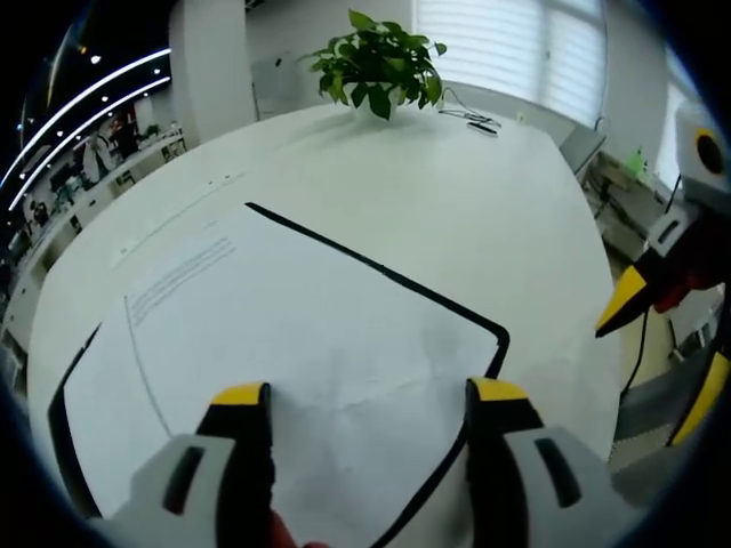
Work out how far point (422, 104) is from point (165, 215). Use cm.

73.0

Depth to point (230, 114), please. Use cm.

187.9

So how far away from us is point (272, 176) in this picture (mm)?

334

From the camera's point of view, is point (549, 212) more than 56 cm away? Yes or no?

no

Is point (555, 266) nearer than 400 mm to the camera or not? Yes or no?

yes

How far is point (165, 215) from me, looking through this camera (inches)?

11.3

